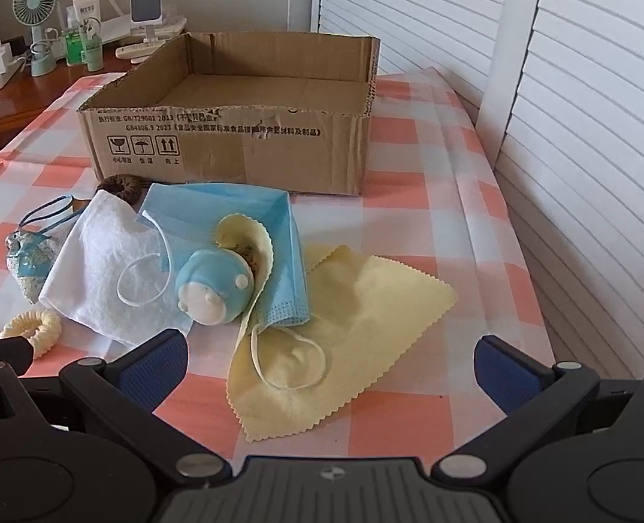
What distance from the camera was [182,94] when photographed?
49.6 cm

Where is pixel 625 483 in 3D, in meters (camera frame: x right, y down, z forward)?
(0.043, 0.032, 0.047)

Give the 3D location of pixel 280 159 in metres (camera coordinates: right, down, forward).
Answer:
(-0.034, -0.081, 0.348)

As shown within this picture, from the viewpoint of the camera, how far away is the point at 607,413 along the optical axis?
0.07m

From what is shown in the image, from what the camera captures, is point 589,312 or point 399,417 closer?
point 399,417

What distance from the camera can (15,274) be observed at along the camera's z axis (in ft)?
0.91

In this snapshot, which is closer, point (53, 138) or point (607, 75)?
point (607, 75)

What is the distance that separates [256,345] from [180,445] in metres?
0.18

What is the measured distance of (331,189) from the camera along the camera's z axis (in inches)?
14.30

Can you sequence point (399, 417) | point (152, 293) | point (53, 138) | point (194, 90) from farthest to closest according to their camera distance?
point (194, 90) → point (53, 138) → point (152, 293) → point (399, 417)

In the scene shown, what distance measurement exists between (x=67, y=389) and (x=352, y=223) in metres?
0.29

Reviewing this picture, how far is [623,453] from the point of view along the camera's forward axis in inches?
2.08

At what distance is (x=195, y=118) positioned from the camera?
32.8 centimetres

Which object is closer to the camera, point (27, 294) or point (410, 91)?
point (27, 294)

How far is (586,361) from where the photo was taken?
407 mm

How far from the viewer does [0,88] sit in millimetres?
711

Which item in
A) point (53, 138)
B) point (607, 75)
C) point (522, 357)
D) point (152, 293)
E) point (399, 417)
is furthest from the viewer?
point (53, 138)

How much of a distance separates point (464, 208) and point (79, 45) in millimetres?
833

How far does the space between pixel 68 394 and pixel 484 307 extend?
0.878 ft

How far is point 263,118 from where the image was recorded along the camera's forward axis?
323 millimetres

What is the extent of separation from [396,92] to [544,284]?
0.978 ft

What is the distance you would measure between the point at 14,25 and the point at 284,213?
1.06 metres

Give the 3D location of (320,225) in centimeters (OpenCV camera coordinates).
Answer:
(-0.1, -2.8, 34.9)
